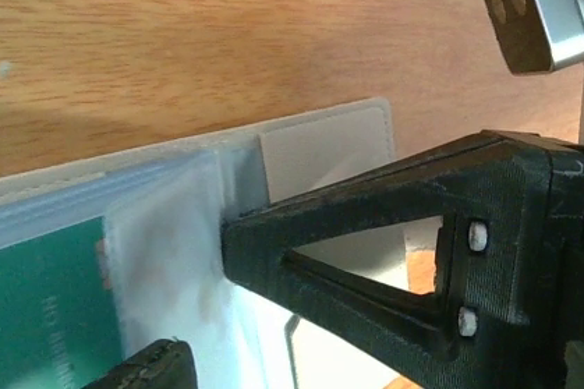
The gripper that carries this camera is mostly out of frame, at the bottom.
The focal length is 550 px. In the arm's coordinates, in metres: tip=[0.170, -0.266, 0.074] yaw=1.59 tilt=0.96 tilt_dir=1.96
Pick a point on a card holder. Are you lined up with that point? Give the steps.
Card holder: at (183, 211)
Spot straight below the gripper: (169, 291)
Error right in the image ≈ 0.005 m
Error up in the image ≈ 0.020 m
Image right, in the arm's axes = (cos(yaw), sin(yaw)) = (cos(1.59), sin(1.59)) = (-0.019, 1.000)
Image up, in the arm's axes = (-sin(yaw), cos(yaw)) = (-1.000, -0.019)
Move = error right × image right + error up × image up = 0.005 × (-0.019, 1.000) + 0.020 × (-1.000, -0.019) = (-0.020, 0.005) m
New position = tip + move = (0.170, -0.266) + (-0.020, 0.005) = (0.150, -0.261) m
Length of the move = √((-0.020)² + 0.005²) = 0.021 m
Lined up (within 0.02 m)? 0.021 ≥ 0.02, so no
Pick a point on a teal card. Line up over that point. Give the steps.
Teal card: at (38, 308)
Spot straight below the gripper: (169, 291)
Error right in the image ≈ -0.030 m
Error up in the image ≈ 0.006 m (as if seen from straight overhead; perspective puts the point's pixel below the landing spot)
Image right, in the arm's axes = (cos(yaw), sin(yaw)) = (cos(1.59), sin(1.59)) = (-0.019, 1.000)
Image up, in the arm's axes = (-sin(yaw), cos(yaw)) = (-1.000, -0.019)
Move = error right × image right + error up × image up = -0.030 × (-0.019, 1.000) + 0.006 × (-1.000, -0.019) = (-0.005, -0.030) m
New position = tip + move = (0.170, -0.266) + (-0.005, -0.030) = (0.165, -0.296) m
Length of the move = √((-0.005)² + (-0.030)²) = 0.030 m
Already lined up (within 0.02 m)? 0.030 ≥ 0.02, so no
